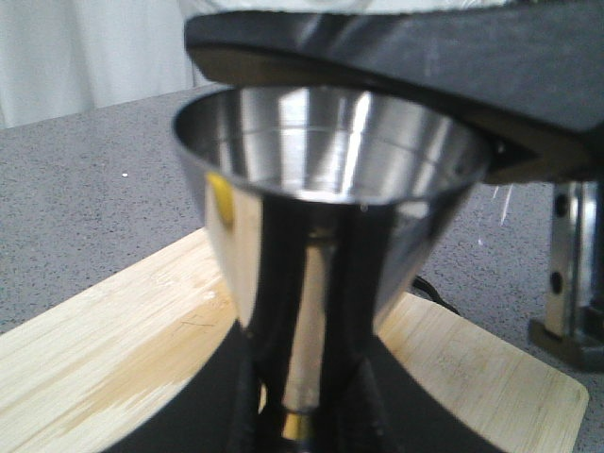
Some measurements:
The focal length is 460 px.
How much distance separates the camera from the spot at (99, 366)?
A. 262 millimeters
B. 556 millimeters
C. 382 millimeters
A. 262 millimeters
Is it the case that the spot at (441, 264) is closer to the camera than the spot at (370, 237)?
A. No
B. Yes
A. No
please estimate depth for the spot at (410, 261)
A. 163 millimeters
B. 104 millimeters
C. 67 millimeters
C. 67 millimeters
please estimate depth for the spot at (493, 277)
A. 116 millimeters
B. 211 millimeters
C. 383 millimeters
C. 383 millimeters
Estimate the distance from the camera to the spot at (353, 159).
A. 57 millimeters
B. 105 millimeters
B. 105 millimeters
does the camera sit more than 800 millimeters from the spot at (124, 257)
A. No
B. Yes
A. No
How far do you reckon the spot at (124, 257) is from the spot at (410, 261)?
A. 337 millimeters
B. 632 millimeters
A. 337 millimeters
